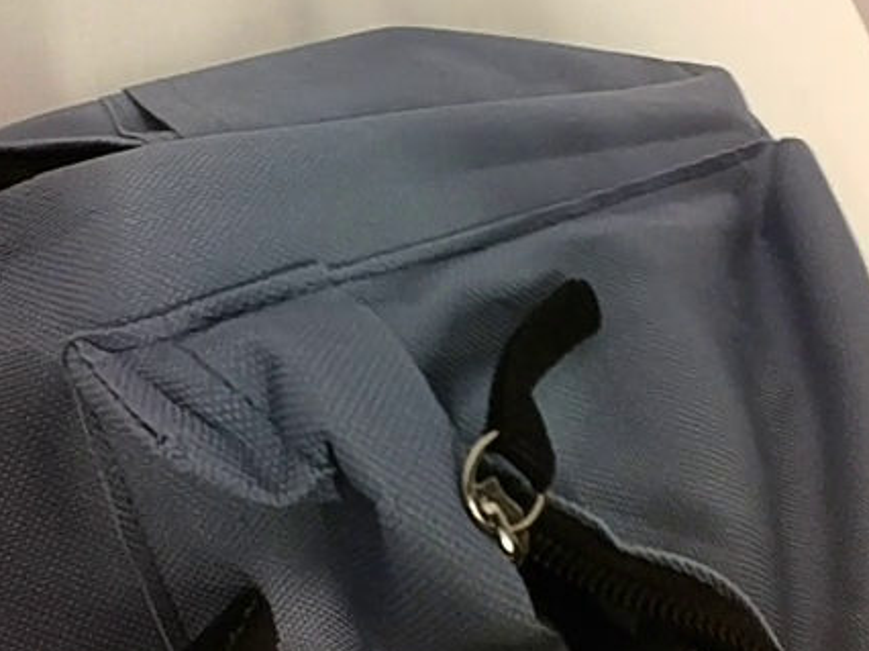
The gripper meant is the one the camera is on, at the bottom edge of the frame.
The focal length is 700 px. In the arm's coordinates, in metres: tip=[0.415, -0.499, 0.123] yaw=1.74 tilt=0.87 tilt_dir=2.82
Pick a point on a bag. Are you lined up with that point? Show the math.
Bag: at (309, 407)
Going straight down, the gripper lands at: (277, 547)
Gap right in the picture ≈ -0.023 m (measured in the arm's xy plane; from this camera angle, the point appears right of the landing spot)
Gap up in the picture ≈ 0.032 m
Picture right, in the arm's axes = (cos(yaw), sin(yaw)) = (cos(1.74), sin(1.74)) = (-0.168, 0.986)
Picture up, in the arm's axes = (-sin(yaw), cos(yaw)) = (-0.986, -0.168)
Move = gap right · picture right + gap up · picture up = -0.023 · (-0.168, 0.986) + 0.032 · (-0.986, -0.168) = (-0.028, -0.028) m
Goal = tip + move = (0.415, -0.499) + (-0.028, -0.028) = (0.387, -0.527) m
Length of the move = √((-0.028)² + (-0.028)²) = 0.040 m
Lined up (within 0.02 m)? 0.040 ≥ 0.02, so no
